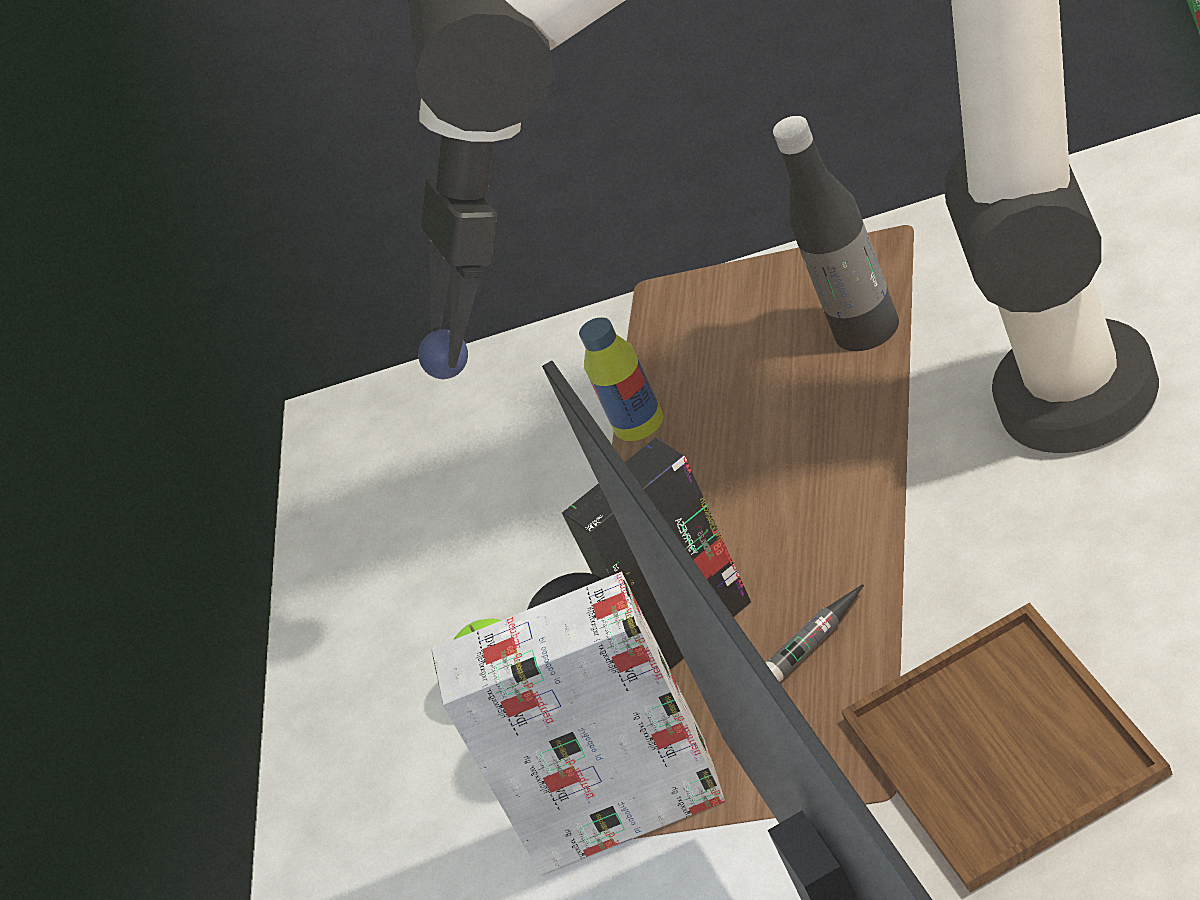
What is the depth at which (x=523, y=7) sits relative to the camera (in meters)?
2.03

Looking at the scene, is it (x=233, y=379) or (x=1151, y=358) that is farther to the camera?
(x=233, y=379)

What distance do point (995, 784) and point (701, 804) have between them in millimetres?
230

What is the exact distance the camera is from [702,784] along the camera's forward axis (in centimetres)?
210.4

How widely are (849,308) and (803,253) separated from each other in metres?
0.07

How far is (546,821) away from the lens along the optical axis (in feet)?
6.88

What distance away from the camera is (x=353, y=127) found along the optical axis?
14.746 ft

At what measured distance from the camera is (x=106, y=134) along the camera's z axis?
15.619ft

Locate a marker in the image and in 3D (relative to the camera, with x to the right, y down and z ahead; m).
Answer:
[810,636], at (0.167, 0.148, 2.194)

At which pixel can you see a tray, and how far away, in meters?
(1004, 746), 2.059 meters

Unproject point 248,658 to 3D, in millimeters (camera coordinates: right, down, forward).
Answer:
(-461, 273, 3624)

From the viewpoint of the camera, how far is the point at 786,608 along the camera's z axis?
224.9cm

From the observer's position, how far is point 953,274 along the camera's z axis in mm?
2486

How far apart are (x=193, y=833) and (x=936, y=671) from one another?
1.52m

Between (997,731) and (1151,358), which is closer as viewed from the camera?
(997,731)

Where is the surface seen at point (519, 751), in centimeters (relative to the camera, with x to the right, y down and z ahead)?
(-6.0, 22.3, 204.7)

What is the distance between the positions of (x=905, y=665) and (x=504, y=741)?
33.5 cm

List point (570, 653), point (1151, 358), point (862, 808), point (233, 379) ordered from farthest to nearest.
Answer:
point (233, 379) → point (1151, 358) → point (570, 653) → point (862, 808)

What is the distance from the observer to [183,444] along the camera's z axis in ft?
13.20
